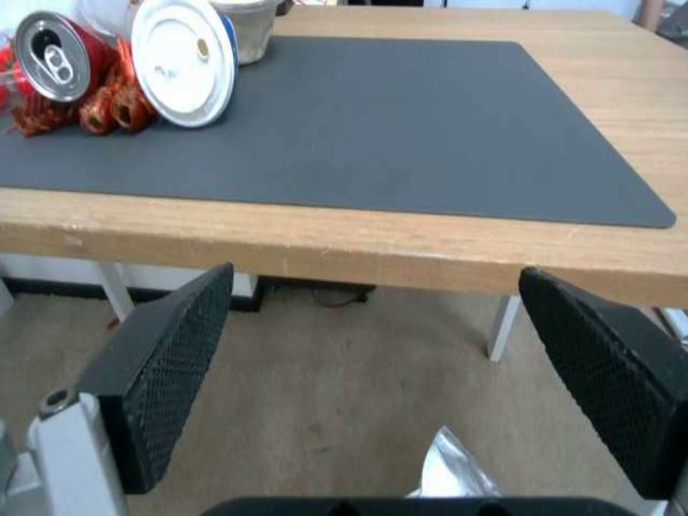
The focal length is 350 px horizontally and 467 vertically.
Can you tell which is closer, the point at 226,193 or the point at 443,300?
the point at 226,193

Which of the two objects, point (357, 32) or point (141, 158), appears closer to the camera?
point (141, 158)

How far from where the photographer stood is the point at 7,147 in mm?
317

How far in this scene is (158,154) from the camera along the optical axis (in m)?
0.302

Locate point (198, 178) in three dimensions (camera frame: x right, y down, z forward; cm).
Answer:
(-11.6, -4.9, 27.5)

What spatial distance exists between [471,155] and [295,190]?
0.150 meters

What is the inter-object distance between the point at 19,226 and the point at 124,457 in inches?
10.33

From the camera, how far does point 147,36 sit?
30.0 centimetres

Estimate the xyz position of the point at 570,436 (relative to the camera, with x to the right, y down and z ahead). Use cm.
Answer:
(61.5, 35.8, 93.1)

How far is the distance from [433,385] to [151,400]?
41.16 inches

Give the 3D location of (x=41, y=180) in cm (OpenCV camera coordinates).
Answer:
(-24.7, -4.9, 27.9)

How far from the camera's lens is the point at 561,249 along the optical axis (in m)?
0.209

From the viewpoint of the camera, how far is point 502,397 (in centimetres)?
101.0

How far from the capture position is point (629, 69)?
434 mm

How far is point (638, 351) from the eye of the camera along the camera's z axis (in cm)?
7.7

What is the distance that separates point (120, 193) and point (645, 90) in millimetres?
531

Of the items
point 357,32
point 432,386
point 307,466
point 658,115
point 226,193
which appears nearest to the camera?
point 226,193

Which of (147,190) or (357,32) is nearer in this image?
(147,190)

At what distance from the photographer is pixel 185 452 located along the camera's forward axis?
0.905 m

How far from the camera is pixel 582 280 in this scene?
0.660 ft

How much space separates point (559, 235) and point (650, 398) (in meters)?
0.167

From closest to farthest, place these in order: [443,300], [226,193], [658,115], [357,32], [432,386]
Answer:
[226,193] < [658,115] < [357,32] < [432,386] < [443,300]

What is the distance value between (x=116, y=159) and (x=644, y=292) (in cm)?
39.6
